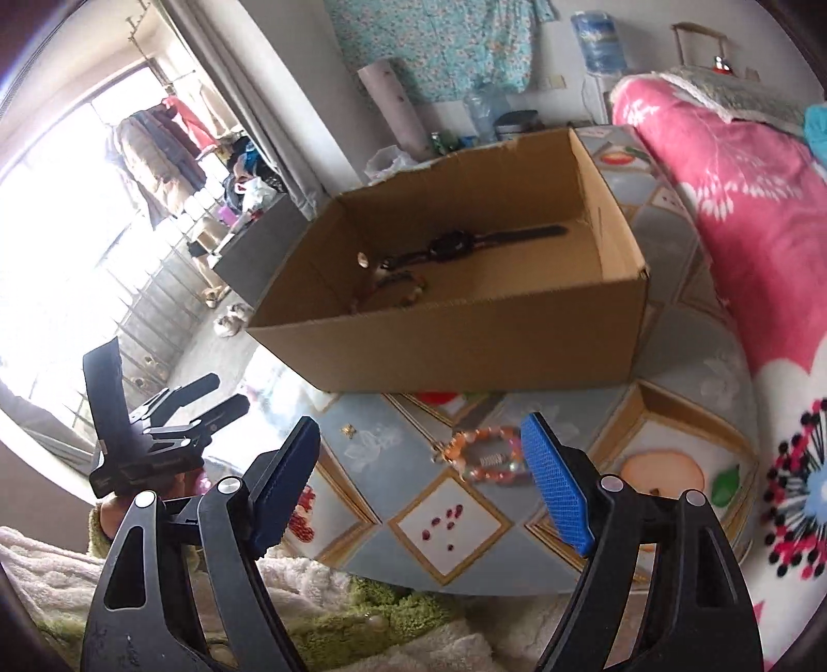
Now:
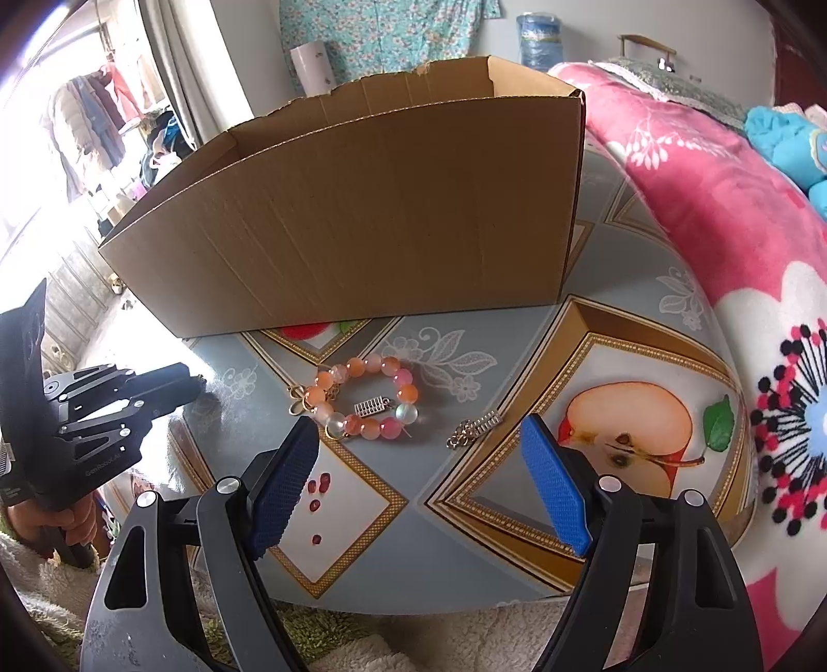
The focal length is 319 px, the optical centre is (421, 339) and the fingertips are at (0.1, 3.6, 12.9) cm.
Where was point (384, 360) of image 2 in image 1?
[502, 428]
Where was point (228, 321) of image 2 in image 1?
[367, 382]
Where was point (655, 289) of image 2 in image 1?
[701, 373]
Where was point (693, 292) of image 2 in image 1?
[733, 372]
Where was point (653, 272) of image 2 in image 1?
[703, 355]
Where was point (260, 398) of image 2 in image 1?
[406, 449]
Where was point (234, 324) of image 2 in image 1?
[375, 386]
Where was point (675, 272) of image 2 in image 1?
[721, 354]
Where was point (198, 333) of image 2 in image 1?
[340, 389]
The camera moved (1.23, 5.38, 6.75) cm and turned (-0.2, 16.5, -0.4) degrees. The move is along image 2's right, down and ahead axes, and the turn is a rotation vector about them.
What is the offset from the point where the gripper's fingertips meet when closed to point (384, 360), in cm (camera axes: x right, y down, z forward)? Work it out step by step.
Match in image 1: (502, 428)
Lens distortion: too large to triangulate
Estimated depth ≈ 15.9 cm
Right of the camera = (x - centre x) × depth / focal length = (384 - 421) × 15.9 / 319 = -1.8 cm
Down from the camera = (y - centre y) × depth / focal length = (360 - 339) × 15.9 / 319 = 1.0 cm
From the fingertips = (right, down, depth) - fingertips = (-1.8, 1.0, 15.9) - (0.1, 3.6, 12.9) = (-1.9, -2.6, 3.0) cm
Between the fingers? no
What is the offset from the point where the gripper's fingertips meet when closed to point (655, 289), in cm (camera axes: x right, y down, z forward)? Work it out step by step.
Match in image 1: (701, 373)
Lens distortion: too large to triangulate
Estimated depth ≈ 14.7 cm
Right of the camera ≈ 13.6 cm
Down from the camera ≈ -2.9 cm
From the fingertips = (right, down, depth) - fingertips = (13.6, -2.9, 14.7) - (0.1, 3.6, 12.9) = (13.5, -6.5, 1.8) cm
Between the fingers? no
